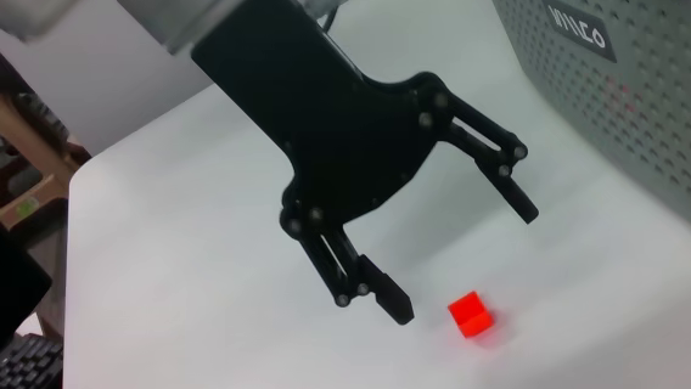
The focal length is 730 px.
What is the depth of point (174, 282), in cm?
48.8
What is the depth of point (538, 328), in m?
0.333
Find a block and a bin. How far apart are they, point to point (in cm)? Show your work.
Block: at (471, 315), depth ~ 34.0 cm
Bin: at (681, 46), depth ~ 24.8 cm
Gap in the image plane ~ 12.8 cm
Depth gap = 34.0 - 24.8 = 9.2 cm
Straight-line distance = sqrt(gap in the image plane**2 + depth gap**2) = sqrt(12.8**2 + 9.2**2) = 15.8 cm
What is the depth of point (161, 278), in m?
0.499
